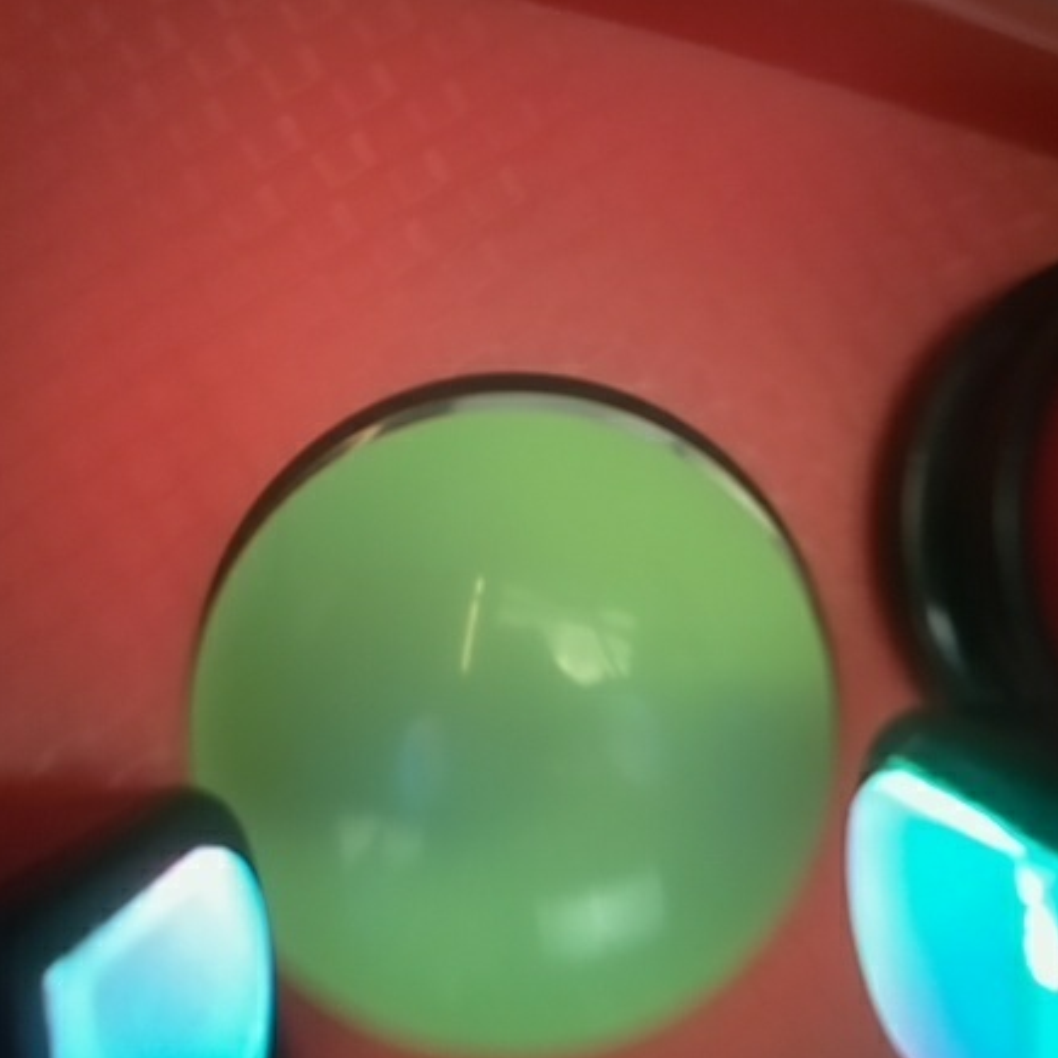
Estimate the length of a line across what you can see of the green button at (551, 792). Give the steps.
Physical size ≈ 6.9 cm
Opposite edges: (386, 429), (657, 1023)
Size in the image = √((657 - 386)² + (1023 - 429)²) = 653 px
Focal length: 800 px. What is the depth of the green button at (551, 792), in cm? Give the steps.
Distance from the camera = focal length · physical size / size in the image = 800 · 6.9 / 653 = 8.5 cm
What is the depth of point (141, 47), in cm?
11.2
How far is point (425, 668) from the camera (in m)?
0.082
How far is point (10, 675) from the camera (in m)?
0.111
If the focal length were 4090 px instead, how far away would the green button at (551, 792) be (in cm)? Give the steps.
Distance from the camera = focal length · physical size / size in the image = 4090 · 6.9 / 653 = 43.2 cm
